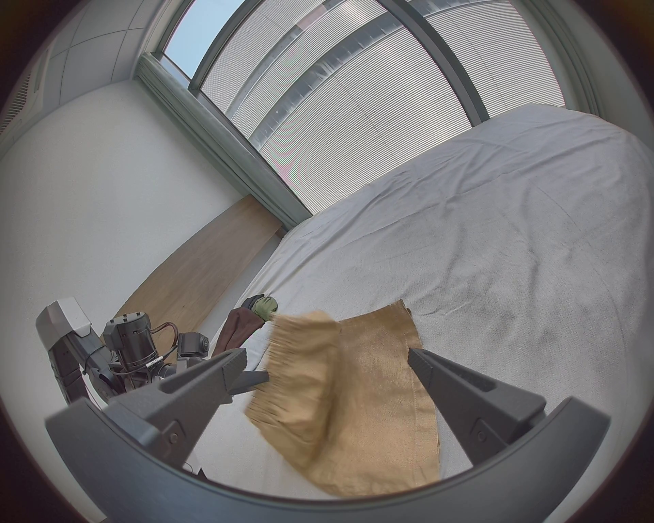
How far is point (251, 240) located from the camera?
1.236 meters

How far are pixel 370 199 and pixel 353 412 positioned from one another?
2.516 ft

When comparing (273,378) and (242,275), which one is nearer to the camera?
(273,378)

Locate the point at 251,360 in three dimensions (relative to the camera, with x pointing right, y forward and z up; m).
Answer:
(-0.206, 0.427, -0.272)

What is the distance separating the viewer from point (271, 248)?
53.79 inches

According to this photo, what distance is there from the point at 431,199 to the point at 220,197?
1.413 m

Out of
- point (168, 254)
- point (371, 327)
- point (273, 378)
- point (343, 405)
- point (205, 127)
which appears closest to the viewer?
point (273, 378)

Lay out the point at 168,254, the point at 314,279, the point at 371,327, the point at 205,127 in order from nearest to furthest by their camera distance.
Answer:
the point at 371,327 → the point at 314,279 → the point at 168,254 → the point at 205,127

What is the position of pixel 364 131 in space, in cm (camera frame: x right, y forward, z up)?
(24.0, 94.1, 81.6)

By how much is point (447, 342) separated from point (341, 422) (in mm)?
176

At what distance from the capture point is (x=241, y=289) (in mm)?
1067

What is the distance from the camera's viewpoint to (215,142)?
106.9 centimetres

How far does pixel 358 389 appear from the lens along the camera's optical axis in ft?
0.701

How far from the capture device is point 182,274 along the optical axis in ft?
2.729

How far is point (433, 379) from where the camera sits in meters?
0.063

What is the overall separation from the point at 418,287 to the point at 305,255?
21.92 inches

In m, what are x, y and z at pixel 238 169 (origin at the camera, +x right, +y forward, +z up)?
(-0.683, 1.194, 0.723)

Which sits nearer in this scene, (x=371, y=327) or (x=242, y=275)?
(x=371, y=327)

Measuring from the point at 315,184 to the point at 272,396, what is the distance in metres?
1.336

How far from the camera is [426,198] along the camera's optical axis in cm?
45.9

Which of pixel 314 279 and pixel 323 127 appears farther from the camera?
pixel 323 127

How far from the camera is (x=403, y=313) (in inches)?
9.38

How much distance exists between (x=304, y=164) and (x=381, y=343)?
4.251 ft
